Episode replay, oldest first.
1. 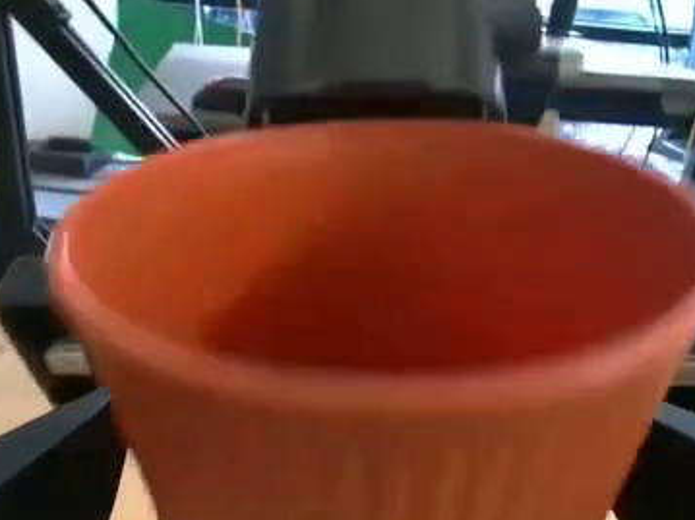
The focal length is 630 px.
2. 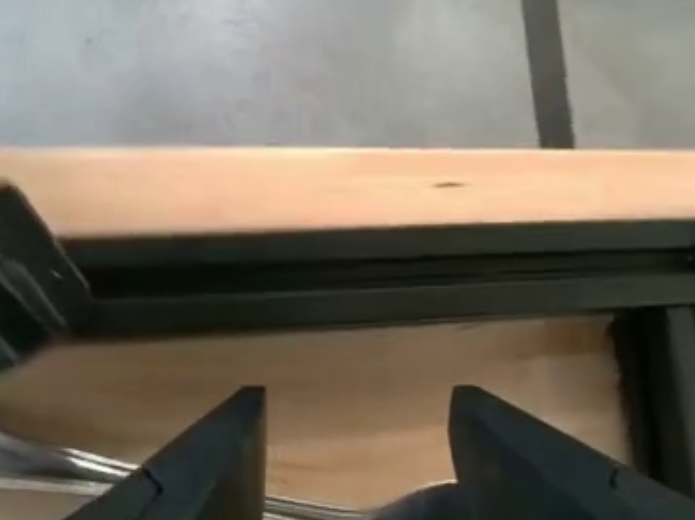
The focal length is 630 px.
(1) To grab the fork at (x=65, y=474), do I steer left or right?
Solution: Left
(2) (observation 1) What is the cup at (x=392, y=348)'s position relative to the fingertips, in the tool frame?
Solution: 0.4 centimeters right, then 1.0 centimeters up, then 0.4 centimeters forward
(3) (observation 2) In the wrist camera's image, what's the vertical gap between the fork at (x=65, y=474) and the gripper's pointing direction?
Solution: 1.9 centimeters down
